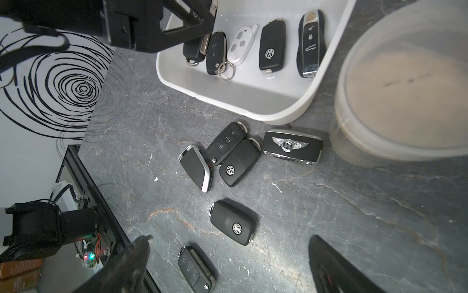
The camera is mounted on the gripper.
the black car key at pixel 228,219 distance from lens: 21.8 centimeters
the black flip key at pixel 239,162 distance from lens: 22.3 centimeters
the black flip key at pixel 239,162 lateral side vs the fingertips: right
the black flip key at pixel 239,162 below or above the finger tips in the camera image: above
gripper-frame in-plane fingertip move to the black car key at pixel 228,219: 0.3 centimeters left, then 9.0 centimeters down
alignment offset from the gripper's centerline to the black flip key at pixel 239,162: 1.3 centimeters right, then 3.0 centimeters down
